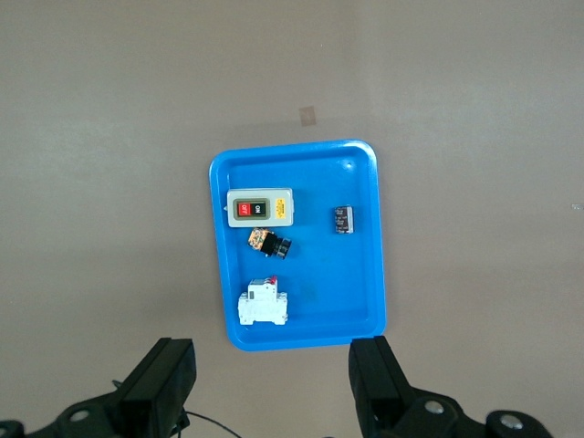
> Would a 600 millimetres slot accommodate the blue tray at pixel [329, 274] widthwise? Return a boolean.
True
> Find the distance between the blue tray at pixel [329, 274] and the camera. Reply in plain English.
The blue tray at pixel [329, 274] sits about 597 millimetres away.
